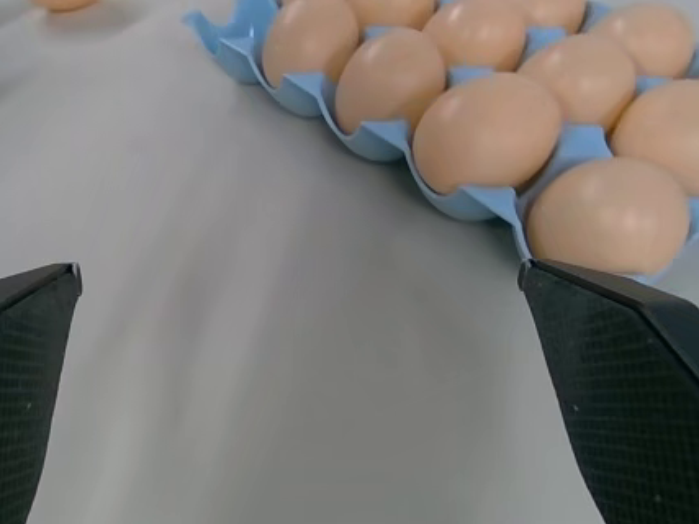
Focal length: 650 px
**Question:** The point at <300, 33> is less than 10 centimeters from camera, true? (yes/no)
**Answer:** no

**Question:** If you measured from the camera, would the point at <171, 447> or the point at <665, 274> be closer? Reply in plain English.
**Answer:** Between the point at <171, 447> and the point at <665, 274>, the one closer to the camera is the point at <171, 447>.

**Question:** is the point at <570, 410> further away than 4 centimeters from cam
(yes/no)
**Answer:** yes

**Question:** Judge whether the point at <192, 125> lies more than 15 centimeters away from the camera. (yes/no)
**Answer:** yes

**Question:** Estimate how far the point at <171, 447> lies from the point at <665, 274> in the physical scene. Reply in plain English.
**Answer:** The distance of the point at <665, 274> from the point at <171, 447> is about 17.2 centimeters.

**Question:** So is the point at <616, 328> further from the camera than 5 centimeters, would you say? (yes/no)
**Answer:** yes

